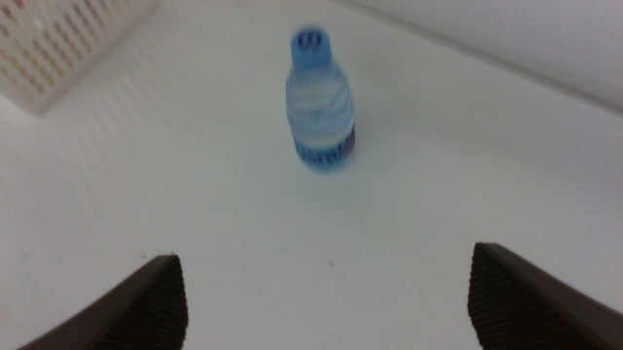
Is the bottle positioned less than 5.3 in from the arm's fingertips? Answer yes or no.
No.

